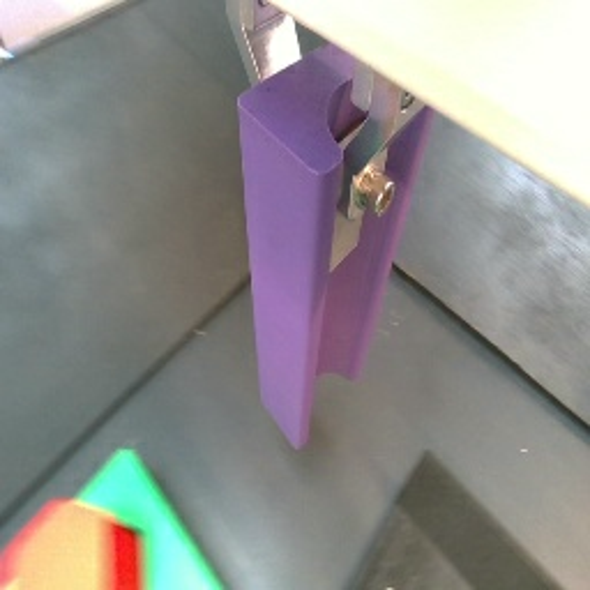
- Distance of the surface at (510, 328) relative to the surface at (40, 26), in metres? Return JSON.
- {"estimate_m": 0.828}
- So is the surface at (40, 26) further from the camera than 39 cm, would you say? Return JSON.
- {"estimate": true}
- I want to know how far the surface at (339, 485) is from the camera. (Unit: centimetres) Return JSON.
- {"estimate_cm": 28.5}
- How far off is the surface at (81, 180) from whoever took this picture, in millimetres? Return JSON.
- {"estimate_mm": 288}
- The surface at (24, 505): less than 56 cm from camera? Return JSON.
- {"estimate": true}
